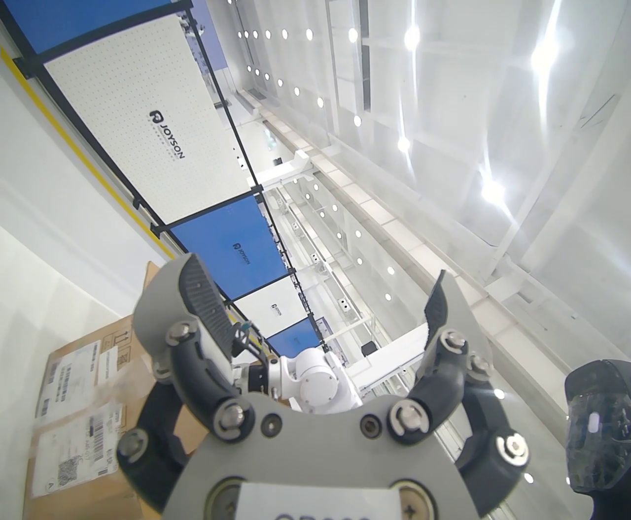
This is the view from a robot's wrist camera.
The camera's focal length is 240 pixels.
In the actual world, the spot at (528, 126) is how far from the spot at (548, 387)?
About 4.61 m
Camera distance of the spot at (148, 179)?
About 2.10 m
If you stretched a string from the spot at (76, 426) straight to the spot at (284, 211), how long would it be?
About 9.45 m
At what distance from the camera does the spot at (548, 387) appear?
About 4.03 m
Depth ordering question: the spot at (461, 267) in front of the spot at (528, 126) relative to the camera?
No
Is the separation between the spot at (284, 211) and the camera under 21 m?
Yes
